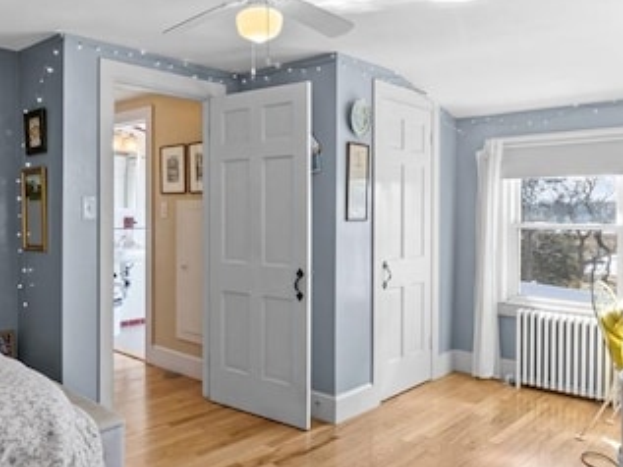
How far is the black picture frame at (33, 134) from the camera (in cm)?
359.8
